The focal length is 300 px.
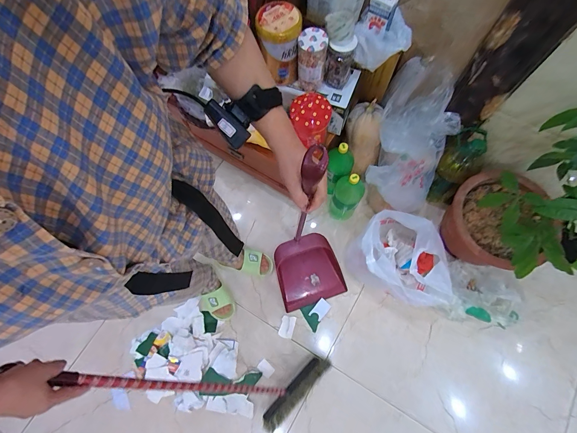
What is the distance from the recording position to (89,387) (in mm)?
475

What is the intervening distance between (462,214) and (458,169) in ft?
0.573

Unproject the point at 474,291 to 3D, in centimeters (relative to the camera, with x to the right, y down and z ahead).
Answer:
(63.6, 25.5, 102.8)

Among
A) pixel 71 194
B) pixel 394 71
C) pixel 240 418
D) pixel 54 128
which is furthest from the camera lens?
pixel 240 418

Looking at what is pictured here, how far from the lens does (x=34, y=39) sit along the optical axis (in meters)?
0.163

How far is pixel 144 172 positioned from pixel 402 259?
3.474 ft

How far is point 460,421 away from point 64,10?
138.6 cm

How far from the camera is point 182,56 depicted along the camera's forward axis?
0.315 metres

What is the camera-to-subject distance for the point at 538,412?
1027 mm

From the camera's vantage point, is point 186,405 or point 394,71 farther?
point 186,405

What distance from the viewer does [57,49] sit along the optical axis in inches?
6.73

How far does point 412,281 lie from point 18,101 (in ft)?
3.982

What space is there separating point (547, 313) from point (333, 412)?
87.4cm

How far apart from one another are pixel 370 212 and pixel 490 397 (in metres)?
0.773

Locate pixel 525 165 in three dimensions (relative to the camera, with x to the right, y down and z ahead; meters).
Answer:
(0.835, -0.180, 1.057)

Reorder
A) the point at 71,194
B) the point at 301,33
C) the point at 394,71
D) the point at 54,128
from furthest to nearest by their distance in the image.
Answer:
the point at 394,71
the point at 301,33
the point at 71,194
the point at 54,128

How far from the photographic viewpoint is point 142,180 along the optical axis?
0.250 metres

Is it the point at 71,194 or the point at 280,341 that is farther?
the point at 280,341

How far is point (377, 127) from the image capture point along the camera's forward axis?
999 millimetres

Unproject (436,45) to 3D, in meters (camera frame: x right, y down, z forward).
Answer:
(0.434, -0.502, 0.879)

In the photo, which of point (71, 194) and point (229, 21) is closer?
point (71, 194)

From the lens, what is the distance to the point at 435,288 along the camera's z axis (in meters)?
0.965

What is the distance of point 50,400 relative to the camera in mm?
408
